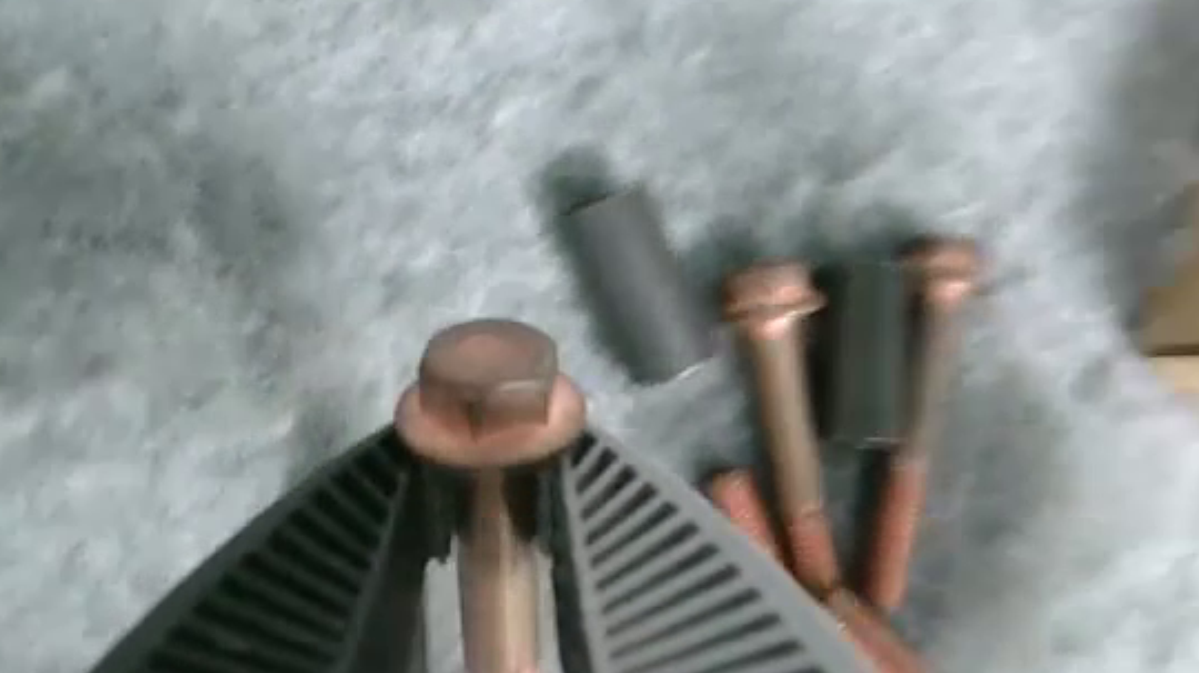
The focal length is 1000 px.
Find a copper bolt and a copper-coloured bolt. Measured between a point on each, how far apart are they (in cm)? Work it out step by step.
Copper bolt: at (769, 296), depth ≈ 18.1 cm
Copper-coloured bolt: at (946, 263), depth ≈ 19.4 cm
Gap across the image ≈ 3.8 cm
Depth gap = 19.4 - 18.1 = 1.3 cm
Total distance = √(gap across the image² + depth gap²) = √(3.8² + 1.3²) = 4.0 cm
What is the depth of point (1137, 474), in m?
0.22
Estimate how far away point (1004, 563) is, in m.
0.21
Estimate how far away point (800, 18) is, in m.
0.20
